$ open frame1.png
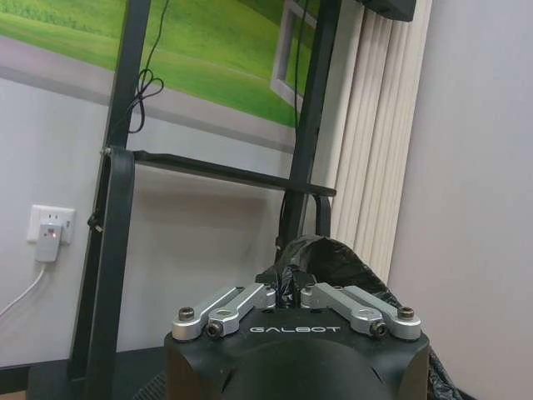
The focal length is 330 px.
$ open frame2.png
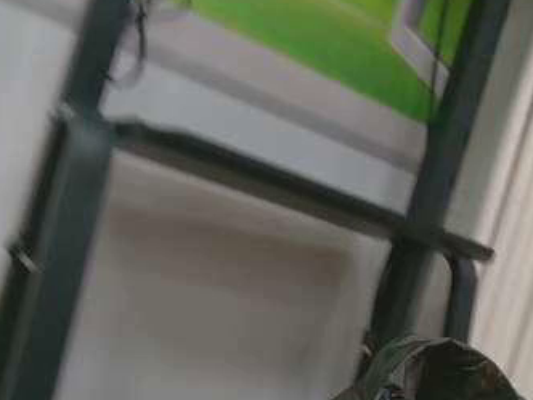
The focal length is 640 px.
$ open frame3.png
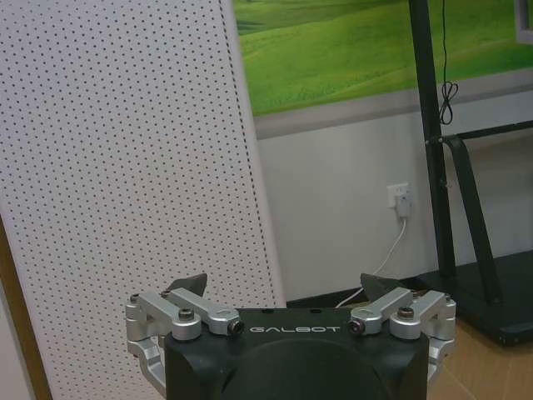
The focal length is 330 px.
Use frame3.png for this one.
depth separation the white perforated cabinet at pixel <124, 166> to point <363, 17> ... 50 cm
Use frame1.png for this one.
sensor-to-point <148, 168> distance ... 86 cm
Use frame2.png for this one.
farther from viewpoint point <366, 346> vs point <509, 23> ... point <509, 23>
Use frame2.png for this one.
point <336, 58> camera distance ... 101 cm
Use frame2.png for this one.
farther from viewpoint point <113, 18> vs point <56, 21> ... point <56, 21>
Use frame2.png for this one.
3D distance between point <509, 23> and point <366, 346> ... 61 cm
